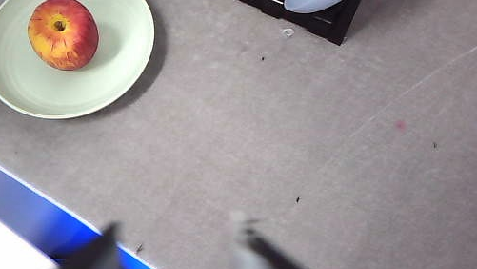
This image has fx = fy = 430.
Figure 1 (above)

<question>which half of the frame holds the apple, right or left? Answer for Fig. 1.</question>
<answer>left</answer>
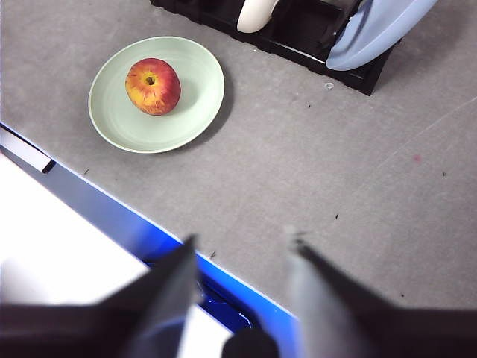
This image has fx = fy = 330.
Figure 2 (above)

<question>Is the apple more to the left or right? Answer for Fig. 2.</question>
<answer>left</answer>
